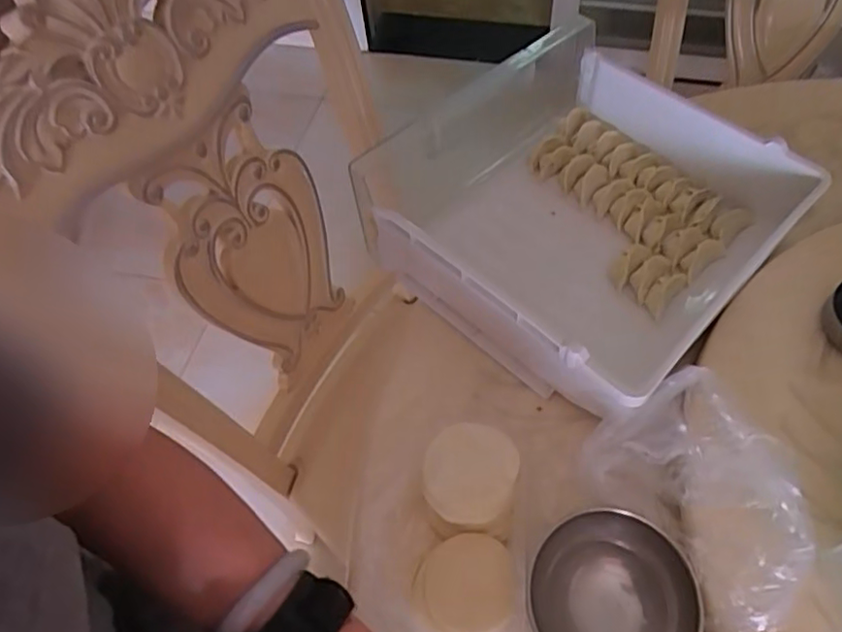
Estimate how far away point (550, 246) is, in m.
0.618
